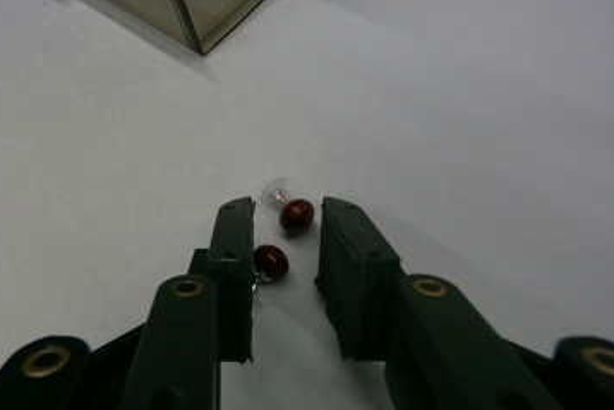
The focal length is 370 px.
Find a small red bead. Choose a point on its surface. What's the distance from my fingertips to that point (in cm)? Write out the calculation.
Where the fingertips would meet: at (284, 225), depth: about 11.2 cm
Small red bead: at (270, 258), depth: about 10.7 cm
Ahead = object depth - fingertip depth = 10.7 - 11.2 = -0.5 cm
Right of the fingertips: about -0.4 cm
Down from the fingertips: about 0.9 cm
Total distance = sqrt(ahead^2 + right^2 + down^2) = sqrt((-0.5)^2 + (-0.4)^2 + 0.9^2) = 1.1 cm
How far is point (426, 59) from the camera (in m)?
0.142
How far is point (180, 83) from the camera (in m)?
0.155
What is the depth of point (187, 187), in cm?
13.1
